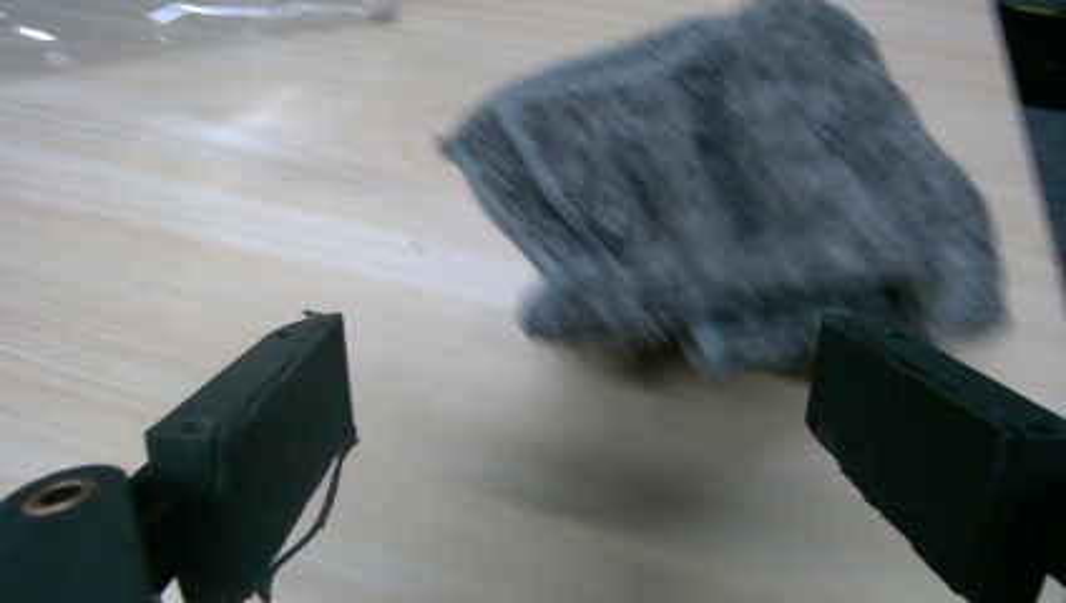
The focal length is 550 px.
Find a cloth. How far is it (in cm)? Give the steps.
Pixel: (740, 189)
Edges: (534, 265), (937, 146)
Size in pixels = √((937 - 534)² + (265 - 146)²) = 420 px
Real size ≈ 12.0 cm
Depth = focal length · real size / size in pixels = 550 · 12.0 / 420 = 15.7 cm
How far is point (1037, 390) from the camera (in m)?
0.15
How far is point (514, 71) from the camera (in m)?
0.22
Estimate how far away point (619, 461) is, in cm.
14.5
